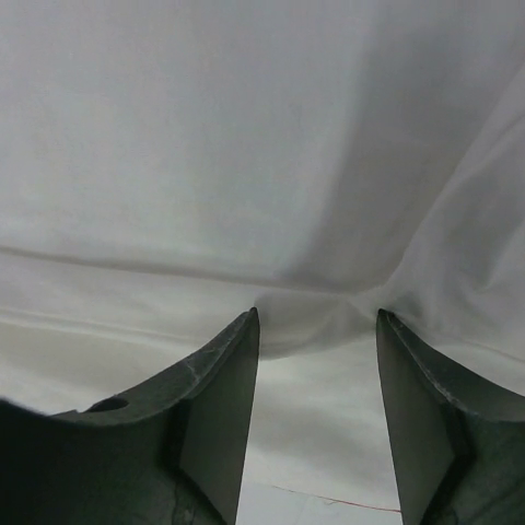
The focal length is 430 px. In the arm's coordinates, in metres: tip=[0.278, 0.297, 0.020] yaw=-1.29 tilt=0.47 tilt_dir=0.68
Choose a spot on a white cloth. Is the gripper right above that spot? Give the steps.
White cloth: pixel (451, 164)
Going straight down, the gripper lands at: (320, 310)
Offset right in the image ≈ 0.040 m
Offset up in the image ≈ 0.055 m
Image right, in the arm's axes = (cos(yaw), sin(yaw)) = (cos(-1.29), sin(-1.29)) = (0.277, -0.961)
Image up, in the arm's axes = (-sin(yaw), cos(yaw)) = (0.961, 0.277)
Move = offset right × image right + offset up × image up = 0.040 × (0.277, -0.961) + 0.055 × (0.961, 0.277) = (0.064, -0.023) m
Target = tip + move = (0.278, 0.297) + (0.064, -0.023) = (0.342, 0.274) m
Distance to move = √(0.064² + (-0.023)²) = 0.068 m
Lined up (within 0.02 m)? 0.068 ≥ 0.02, so no
